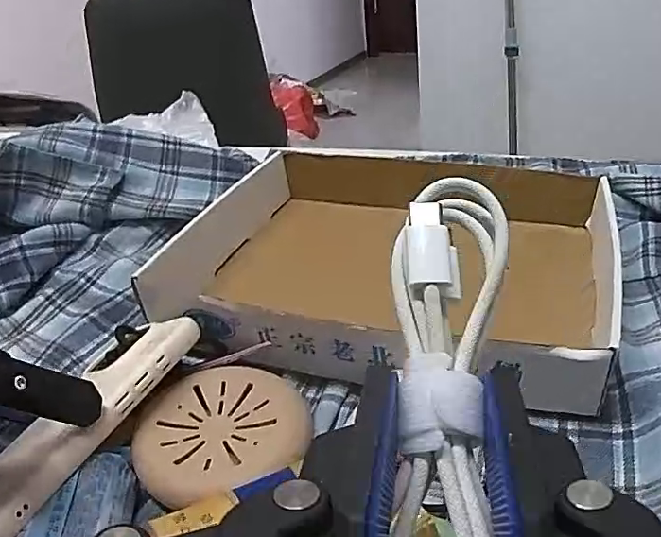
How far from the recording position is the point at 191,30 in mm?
1074

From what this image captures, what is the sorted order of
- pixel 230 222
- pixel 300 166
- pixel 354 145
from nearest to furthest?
pixel 230 222 < pixel 300 166 < pixel 354 145

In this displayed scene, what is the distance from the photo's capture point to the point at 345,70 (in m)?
3.90

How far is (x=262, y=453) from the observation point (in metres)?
0.23

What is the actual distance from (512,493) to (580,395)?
0.578 ft

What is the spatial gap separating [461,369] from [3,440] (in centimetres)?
26.1

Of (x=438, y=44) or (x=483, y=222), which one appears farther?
(x=438, y=44)

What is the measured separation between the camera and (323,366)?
0.27m

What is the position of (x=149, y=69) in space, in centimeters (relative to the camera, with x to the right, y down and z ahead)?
(-37.8, -39.3, 109.5)

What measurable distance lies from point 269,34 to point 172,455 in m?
3.13

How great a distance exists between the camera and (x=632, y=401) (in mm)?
234

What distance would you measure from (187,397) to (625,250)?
0.28m

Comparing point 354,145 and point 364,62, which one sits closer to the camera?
point 354,145

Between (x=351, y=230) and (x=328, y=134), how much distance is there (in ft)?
8.35

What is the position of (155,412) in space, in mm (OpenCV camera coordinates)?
(-81, 65, 251)

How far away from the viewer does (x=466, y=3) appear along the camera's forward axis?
1.30m

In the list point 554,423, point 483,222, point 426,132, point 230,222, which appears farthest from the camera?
point 426,132

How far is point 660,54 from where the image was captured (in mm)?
1146

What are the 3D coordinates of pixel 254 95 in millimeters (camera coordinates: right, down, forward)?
(-173, -372, 1227)

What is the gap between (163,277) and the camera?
1.048 ft

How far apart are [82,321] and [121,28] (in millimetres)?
897

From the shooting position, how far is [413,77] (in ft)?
11.94

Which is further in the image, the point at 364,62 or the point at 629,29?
the point at 364,62
